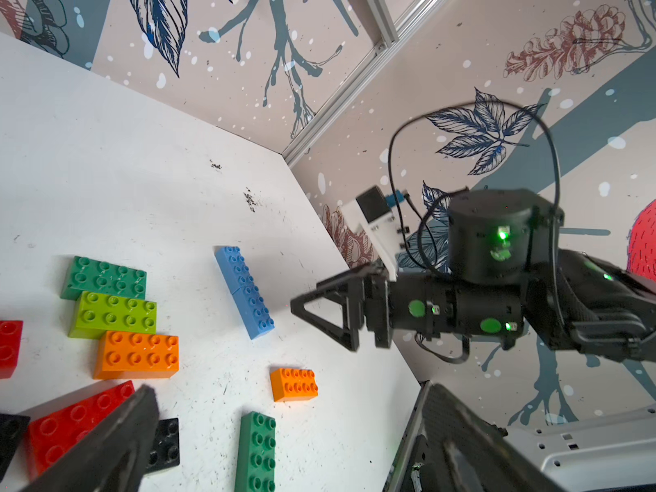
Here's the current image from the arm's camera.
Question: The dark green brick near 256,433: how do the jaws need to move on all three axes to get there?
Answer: 3.2 cm to the left, 19.4 cm down, 10.1 cm forward

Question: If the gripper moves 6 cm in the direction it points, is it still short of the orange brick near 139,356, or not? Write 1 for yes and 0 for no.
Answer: 1

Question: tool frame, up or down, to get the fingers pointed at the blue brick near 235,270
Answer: down

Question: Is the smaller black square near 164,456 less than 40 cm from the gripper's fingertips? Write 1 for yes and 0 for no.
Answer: 1

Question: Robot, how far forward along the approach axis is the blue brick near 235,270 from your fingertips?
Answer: ~26.5 cm

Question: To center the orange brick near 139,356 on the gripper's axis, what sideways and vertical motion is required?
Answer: 12.8 cm to the left, 10.1 cm down

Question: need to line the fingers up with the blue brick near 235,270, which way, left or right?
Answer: left

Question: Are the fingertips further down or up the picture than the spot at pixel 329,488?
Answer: up

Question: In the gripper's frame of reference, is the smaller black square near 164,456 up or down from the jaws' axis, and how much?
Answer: 14.5 cm down

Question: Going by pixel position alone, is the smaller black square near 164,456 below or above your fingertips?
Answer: below

